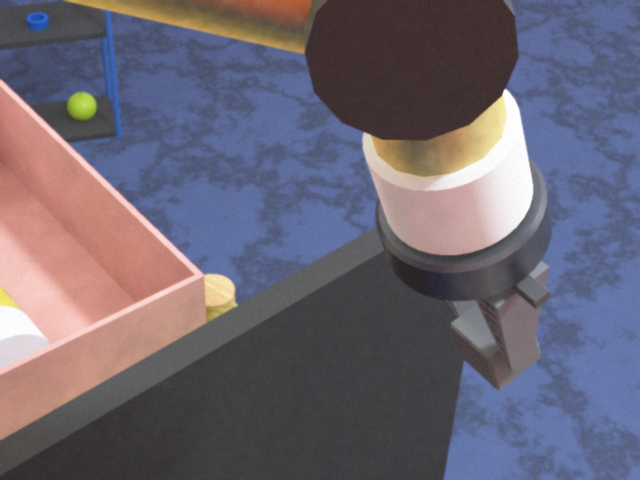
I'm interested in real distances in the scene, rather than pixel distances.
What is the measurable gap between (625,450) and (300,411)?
1.578m

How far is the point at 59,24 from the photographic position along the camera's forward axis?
8.934 ft

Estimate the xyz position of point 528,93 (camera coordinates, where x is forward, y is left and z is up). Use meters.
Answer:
(3.111, -0.553, 0.388)

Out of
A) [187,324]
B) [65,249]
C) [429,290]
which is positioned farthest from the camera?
[65,249]

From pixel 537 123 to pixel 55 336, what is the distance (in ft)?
6.957

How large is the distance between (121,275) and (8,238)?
14.4 centimetres

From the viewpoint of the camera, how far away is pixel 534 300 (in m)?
0.517

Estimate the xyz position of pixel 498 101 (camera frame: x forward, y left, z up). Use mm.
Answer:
(468, -71, 55)

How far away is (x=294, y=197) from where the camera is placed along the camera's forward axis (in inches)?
108.00

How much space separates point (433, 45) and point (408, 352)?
0.451 metres

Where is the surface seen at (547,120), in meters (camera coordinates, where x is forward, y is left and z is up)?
(3.020, -0.585, 0.308)

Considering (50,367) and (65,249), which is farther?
(65,249)

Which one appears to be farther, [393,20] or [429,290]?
[429,290]

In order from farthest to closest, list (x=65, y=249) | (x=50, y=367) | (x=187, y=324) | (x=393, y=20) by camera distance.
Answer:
(x=65, y=249) → (x=187, y=324) → (x=50, y=367) → (x=393, y=20)

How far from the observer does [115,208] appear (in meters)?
1.066

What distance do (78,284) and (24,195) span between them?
15.5 cm

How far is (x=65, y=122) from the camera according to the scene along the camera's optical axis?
2.911m

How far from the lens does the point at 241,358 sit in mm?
690

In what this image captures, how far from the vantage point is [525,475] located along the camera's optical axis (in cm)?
215.4

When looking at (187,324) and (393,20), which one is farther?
(187,324)

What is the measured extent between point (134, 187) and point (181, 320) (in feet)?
5.885

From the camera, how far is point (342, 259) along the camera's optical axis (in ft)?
2.391

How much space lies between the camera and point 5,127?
4.006 ft
